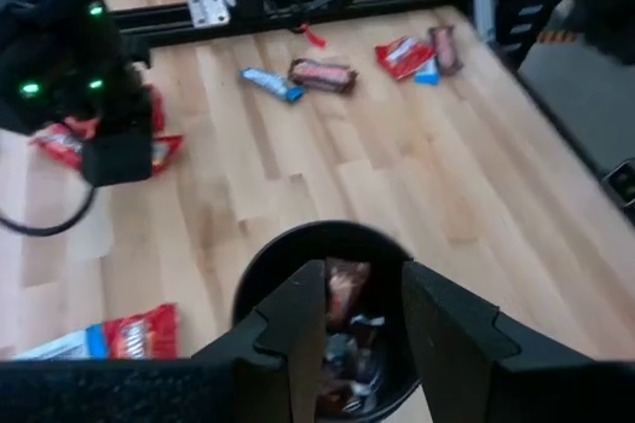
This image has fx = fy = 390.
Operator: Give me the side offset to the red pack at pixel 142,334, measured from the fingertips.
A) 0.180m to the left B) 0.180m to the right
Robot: A)
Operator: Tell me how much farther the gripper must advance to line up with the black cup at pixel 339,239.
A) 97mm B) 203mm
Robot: B)
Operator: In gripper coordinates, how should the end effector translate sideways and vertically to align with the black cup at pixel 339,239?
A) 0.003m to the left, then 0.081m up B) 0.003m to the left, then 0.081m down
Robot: B)
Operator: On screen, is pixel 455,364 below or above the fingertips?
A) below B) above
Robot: A)
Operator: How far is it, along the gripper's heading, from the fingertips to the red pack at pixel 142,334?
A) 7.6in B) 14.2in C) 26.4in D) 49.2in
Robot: A)
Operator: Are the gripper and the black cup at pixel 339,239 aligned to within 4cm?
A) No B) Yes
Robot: A)
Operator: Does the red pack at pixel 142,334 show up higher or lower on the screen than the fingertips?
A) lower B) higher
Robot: A)
